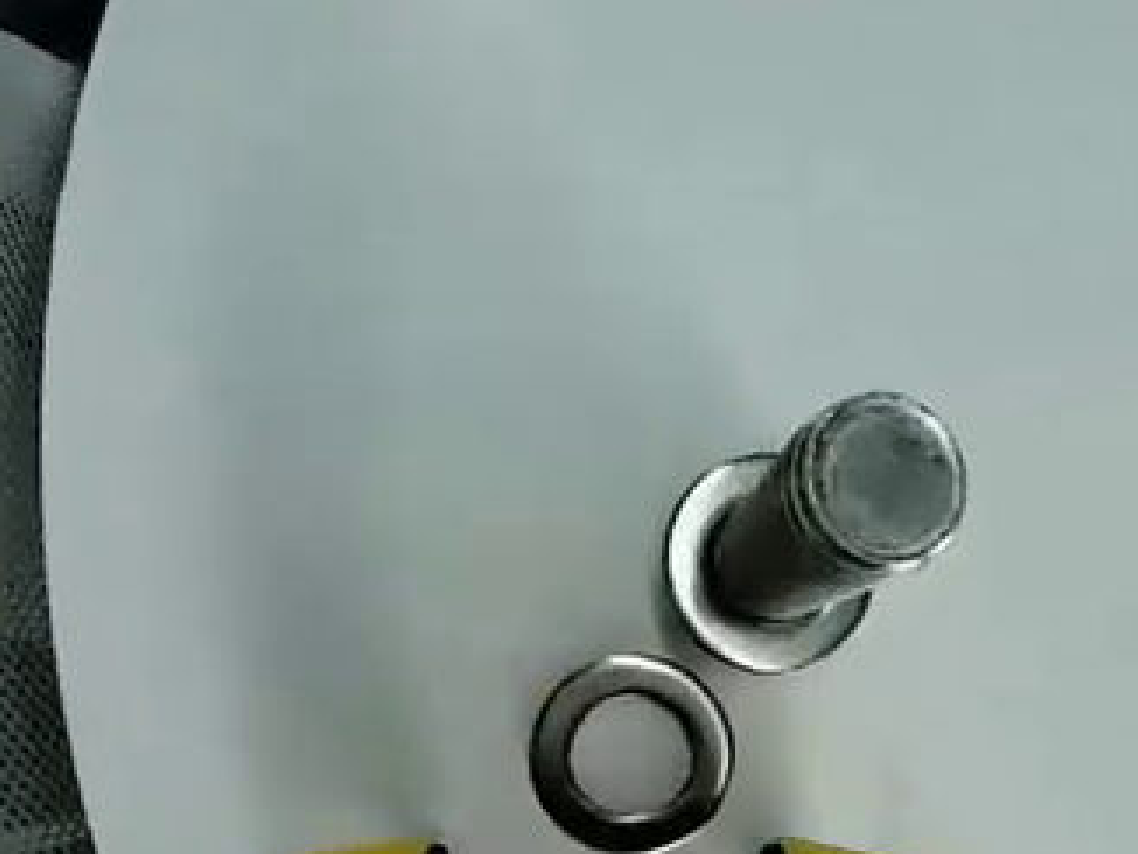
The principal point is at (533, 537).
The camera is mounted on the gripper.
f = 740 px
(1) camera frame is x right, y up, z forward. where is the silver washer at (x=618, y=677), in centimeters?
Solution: (0.8, -2.5, 12.0)
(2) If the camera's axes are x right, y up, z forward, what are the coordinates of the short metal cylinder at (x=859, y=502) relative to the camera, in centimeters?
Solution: (2.8, 0.2, 6.9)
